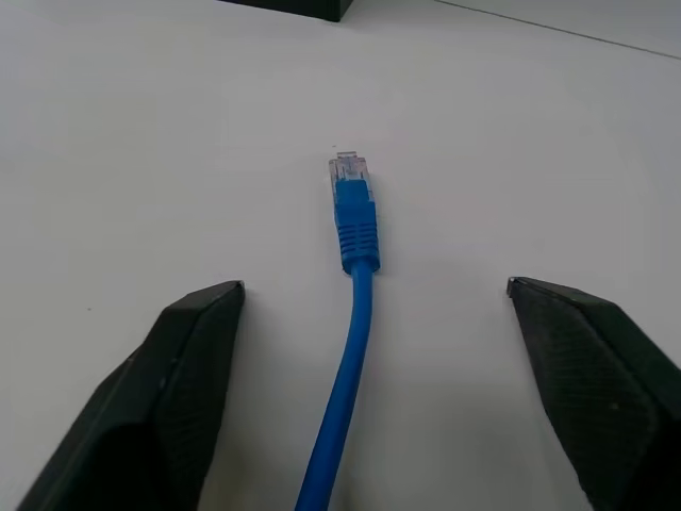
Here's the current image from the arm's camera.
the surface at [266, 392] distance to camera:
9 centimetres.
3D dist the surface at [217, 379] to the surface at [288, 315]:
3 centimetres.
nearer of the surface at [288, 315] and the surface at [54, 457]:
The surface at [54, 457].
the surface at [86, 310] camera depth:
10 centimetres.
